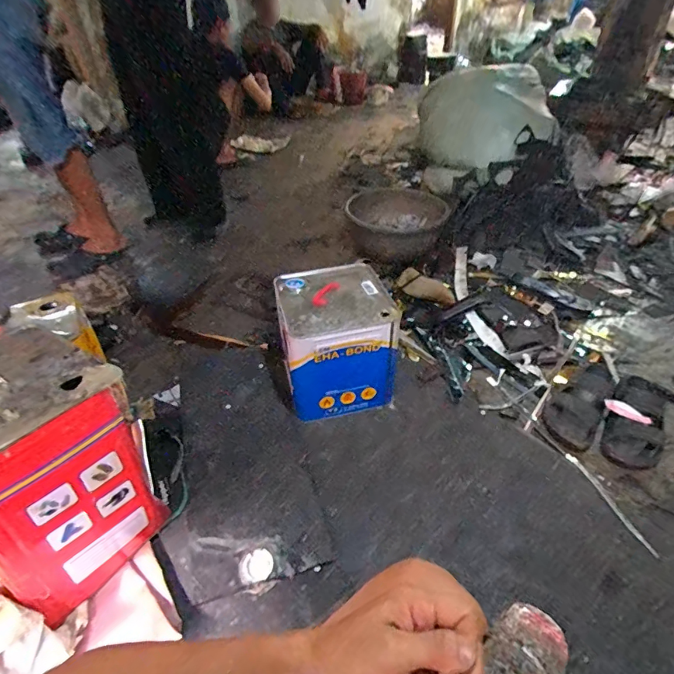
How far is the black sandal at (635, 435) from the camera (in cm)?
96.1
